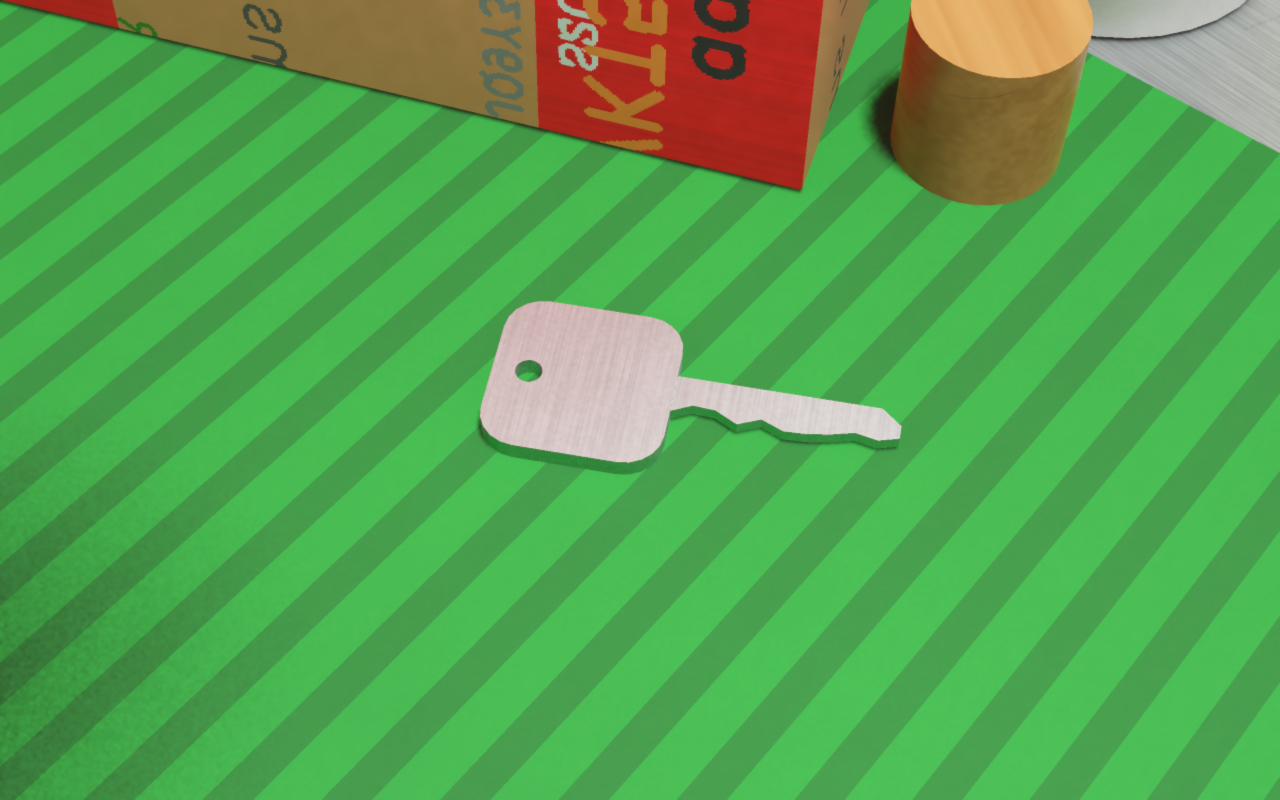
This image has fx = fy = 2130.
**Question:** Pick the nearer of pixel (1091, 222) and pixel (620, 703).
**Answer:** Pixel (620, 703).

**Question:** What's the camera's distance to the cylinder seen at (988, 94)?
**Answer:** 314 mm.

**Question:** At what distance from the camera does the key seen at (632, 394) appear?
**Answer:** 306 mm.

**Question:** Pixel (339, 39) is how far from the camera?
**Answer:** 338 mm.

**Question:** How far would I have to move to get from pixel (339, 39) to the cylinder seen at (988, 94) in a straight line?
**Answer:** 103 mm.

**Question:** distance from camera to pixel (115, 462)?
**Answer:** 301 mm.

